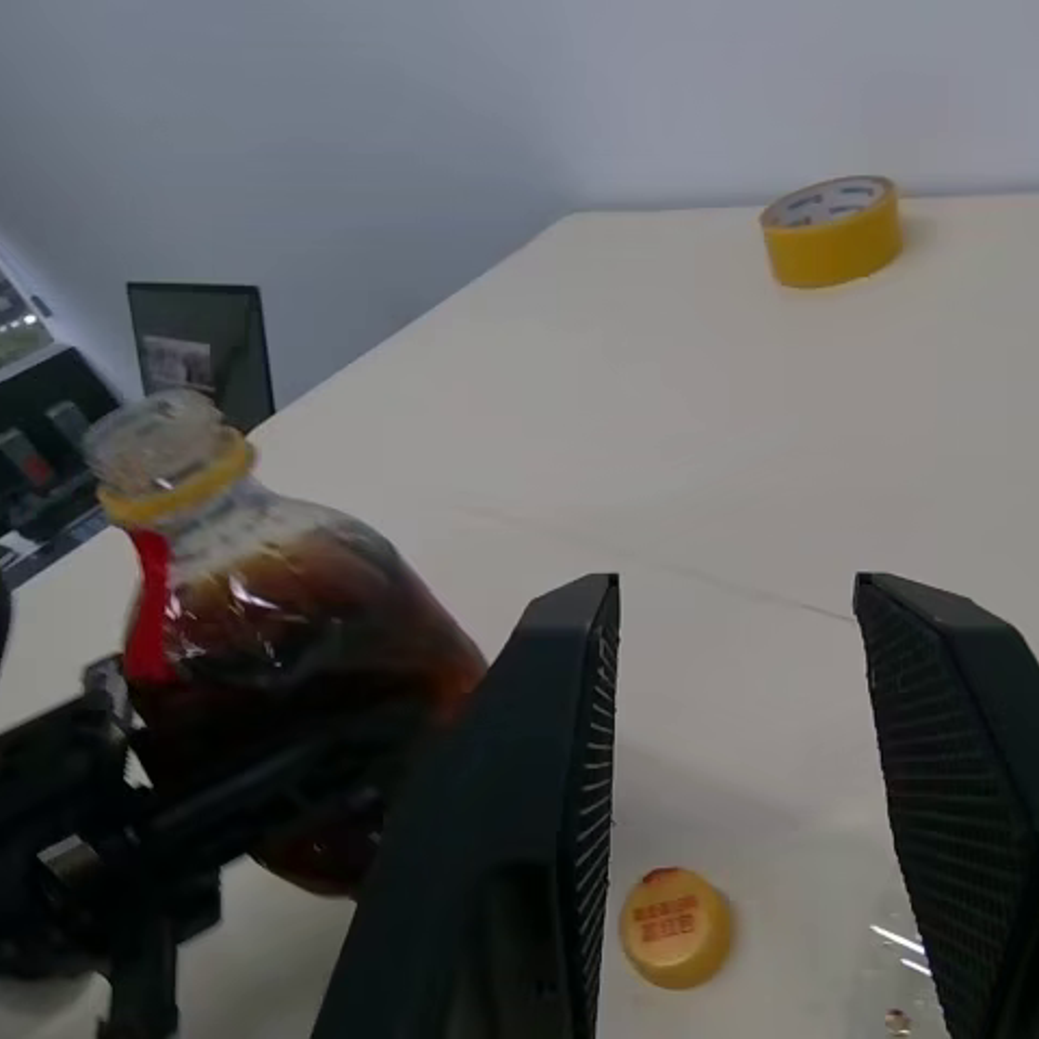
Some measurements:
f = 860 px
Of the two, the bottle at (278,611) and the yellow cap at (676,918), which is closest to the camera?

The bottle

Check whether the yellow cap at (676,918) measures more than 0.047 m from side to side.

No

